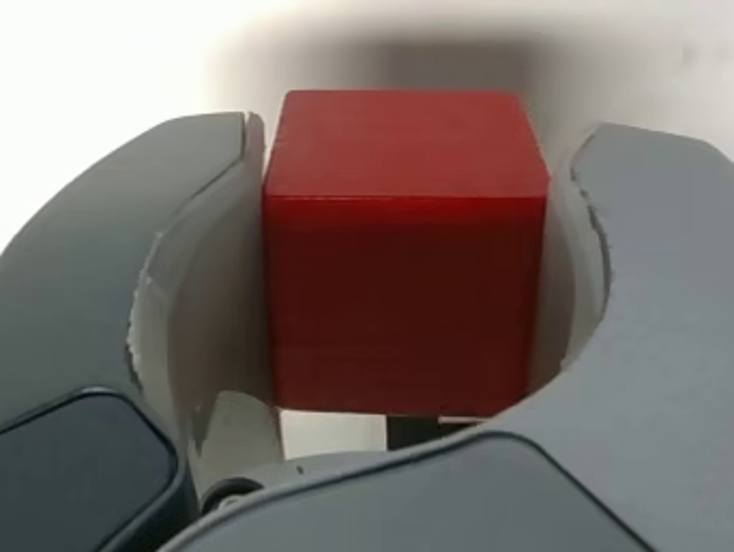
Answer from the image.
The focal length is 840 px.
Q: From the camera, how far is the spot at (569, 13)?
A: Around 21.1 centimetres.
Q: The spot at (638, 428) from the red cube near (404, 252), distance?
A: Around 5.2 centimetres.
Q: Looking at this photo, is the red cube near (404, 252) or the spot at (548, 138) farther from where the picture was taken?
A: The spot at (548, 138).
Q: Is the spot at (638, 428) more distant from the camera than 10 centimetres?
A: Nope.
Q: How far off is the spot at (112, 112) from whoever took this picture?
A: Around 22.2 centimetres.
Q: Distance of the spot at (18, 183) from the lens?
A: Around 23.5 centimetres.
